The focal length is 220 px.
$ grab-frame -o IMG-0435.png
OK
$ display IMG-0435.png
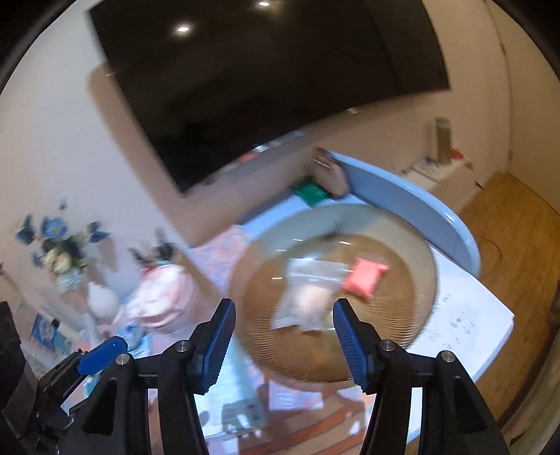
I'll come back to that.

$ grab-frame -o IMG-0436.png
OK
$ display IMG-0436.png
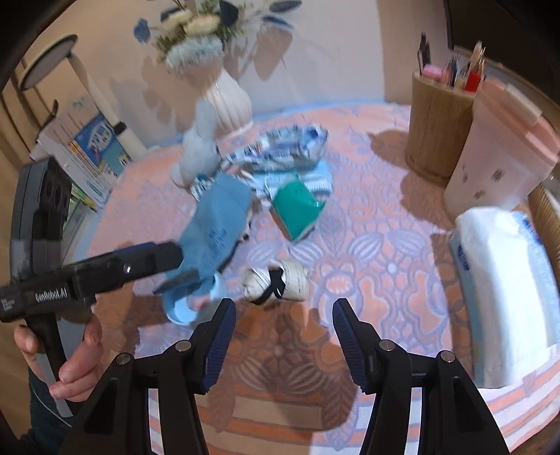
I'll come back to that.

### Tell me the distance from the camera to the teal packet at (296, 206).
Roughly 7.5 inches

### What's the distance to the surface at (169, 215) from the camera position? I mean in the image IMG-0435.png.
Roughly 19.2 inches

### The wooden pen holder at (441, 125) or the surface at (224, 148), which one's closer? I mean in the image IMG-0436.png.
The wooden pen holder at (441, 125)

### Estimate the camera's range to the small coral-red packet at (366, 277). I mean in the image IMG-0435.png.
Roughly 11.2 inches

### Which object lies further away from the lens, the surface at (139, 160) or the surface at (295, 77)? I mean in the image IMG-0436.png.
The surface at (139, 160)

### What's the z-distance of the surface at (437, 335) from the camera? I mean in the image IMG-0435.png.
Roughly 8.1 inches

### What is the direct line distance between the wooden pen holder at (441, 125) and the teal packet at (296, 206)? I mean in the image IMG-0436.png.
Roughly 6.7 inches

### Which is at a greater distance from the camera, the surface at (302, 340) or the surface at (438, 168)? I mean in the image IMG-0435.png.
The surface at (438, 168)

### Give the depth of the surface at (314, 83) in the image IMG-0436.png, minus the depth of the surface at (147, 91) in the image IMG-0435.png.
3.4 inches

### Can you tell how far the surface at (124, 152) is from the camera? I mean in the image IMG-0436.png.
Roughly 17.9 inches

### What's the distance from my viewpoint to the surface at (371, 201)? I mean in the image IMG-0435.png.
Roughly 16.5 inches

